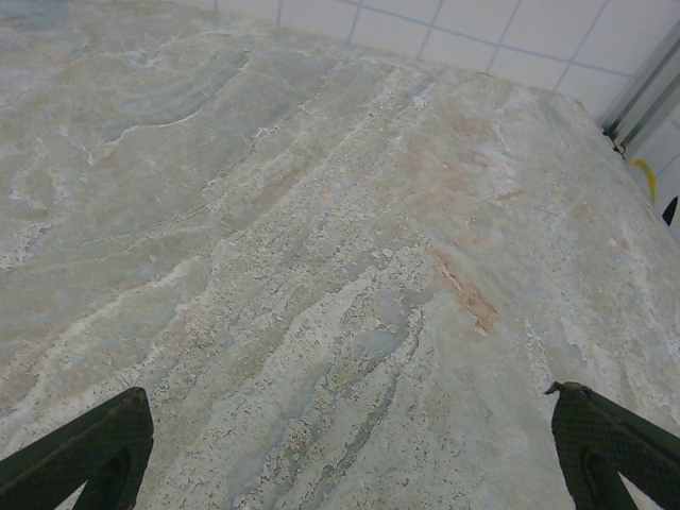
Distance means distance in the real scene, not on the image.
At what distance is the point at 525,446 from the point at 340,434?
0.270 feet

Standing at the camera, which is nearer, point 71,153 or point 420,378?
point 420,378

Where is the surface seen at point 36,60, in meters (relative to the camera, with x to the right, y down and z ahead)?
(-0.214, -0.136, 0.288)

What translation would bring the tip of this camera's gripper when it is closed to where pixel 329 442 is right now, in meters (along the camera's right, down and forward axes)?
(-0.008, 0.039, 0.070)

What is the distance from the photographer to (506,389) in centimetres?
19.7

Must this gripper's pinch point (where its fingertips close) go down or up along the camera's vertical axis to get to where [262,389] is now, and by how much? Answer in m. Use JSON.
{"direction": "down", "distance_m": 0.020}

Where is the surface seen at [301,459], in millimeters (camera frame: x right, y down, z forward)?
(-17, 77, 158)

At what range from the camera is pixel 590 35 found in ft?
1.334

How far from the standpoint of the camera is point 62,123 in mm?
251

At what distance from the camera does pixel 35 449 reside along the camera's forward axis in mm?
65

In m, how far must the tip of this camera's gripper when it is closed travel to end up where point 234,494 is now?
0.082

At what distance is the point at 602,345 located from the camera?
227 millimetres

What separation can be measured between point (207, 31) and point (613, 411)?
0.409 metres

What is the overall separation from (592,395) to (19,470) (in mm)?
99

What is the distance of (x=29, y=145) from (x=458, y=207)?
0.856 ft

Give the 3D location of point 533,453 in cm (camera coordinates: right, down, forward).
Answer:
(8.2, 8.5, 17.9)

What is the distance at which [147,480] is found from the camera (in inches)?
5.64

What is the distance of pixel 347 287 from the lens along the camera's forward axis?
0.711 ft

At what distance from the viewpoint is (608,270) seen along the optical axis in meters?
0.271

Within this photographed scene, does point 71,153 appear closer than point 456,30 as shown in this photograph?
Yes

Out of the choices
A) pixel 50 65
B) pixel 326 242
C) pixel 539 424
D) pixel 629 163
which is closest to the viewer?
pixel 539 424

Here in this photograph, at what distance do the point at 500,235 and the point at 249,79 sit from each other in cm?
22.6

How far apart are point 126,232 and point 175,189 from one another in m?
0.039

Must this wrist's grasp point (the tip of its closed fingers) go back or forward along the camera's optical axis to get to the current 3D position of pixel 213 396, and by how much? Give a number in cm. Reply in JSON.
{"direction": "forward", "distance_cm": 7.1}

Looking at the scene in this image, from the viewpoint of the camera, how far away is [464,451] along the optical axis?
174 millimetres

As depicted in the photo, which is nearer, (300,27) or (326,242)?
(326,242)

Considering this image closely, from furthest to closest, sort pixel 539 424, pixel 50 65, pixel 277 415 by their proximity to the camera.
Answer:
pixel 50 65
pixel 539 424
pixel 277 415
